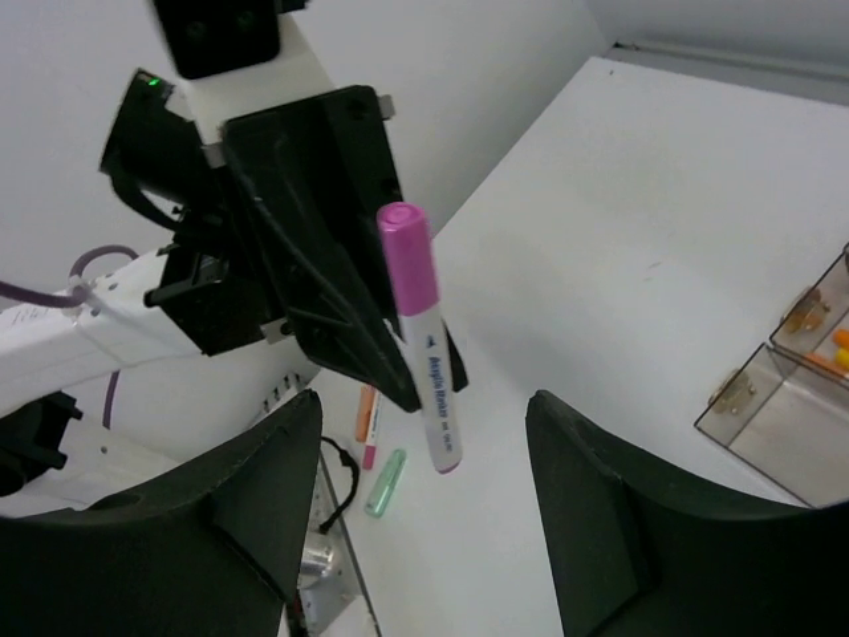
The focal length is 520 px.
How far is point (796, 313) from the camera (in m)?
0.38
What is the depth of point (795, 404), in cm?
39.9
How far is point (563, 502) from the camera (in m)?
0.11
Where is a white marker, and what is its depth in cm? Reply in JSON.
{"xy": [402, 222], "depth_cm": 12.7}
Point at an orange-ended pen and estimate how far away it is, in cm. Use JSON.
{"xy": [364, 408], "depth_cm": 73.4}
